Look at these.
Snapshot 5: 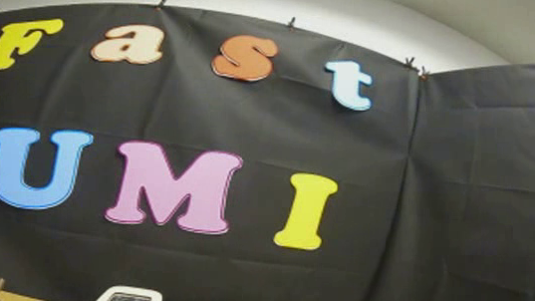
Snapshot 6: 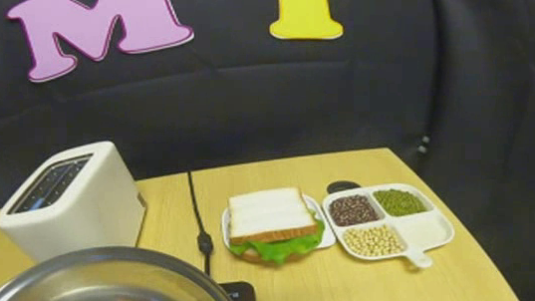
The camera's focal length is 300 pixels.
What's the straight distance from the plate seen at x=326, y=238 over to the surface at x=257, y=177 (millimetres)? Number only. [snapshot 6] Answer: 202
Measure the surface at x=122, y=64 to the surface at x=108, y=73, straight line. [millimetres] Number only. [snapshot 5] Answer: 49
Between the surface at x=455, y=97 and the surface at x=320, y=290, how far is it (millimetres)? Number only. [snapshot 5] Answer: 923
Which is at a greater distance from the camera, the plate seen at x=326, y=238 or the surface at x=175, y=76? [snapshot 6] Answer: surface at x=175, y=76
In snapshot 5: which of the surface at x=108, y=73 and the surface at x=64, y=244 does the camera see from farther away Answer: surface at x=108, y=73
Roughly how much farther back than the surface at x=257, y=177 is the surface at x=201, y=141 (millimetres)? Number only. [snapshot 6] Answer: 123
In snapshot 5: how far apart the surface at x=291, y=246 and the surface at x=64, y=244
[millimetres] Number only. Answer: 665
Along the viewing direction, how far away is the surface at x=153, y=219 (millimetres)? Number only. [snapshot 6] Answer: 429
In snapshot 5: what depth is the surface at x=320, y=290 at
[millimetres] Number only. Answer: 841
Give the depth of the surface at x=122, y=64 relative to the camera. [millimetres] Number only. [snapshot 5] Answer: 801
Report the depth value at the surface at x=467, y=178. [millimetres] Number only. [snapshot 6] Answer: 671
